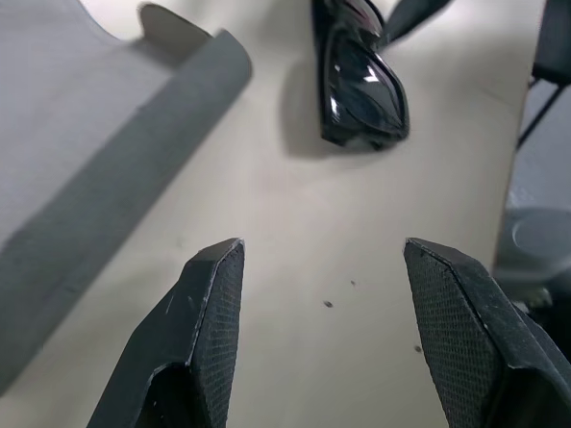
how far is the surface at (154, 128) from the surface at (463, 357) in real life

I'd say 4.8 inches.

distance from camera to the surface at (326, 15)?

The depth is 7.6 inches.

The surface at (209, 403) to the surface at (335, 167), how far?

About 5.3 inches, straight-line.

Can you tell if the surface at (265, 249) is closer to the camera than the surface at (463, 357)?

no

Based on this photo, what's the distance between the surface at (326, 15) and the surface at (443, 285)?

Close to 6.5 inches.

which one closer to camera, the surface at (154, 128) or the surface at (335, 167)?

the surface at (154, 128)

Give me the range from the camera to the surface at (209, 403).

It's 2.6 inches away.

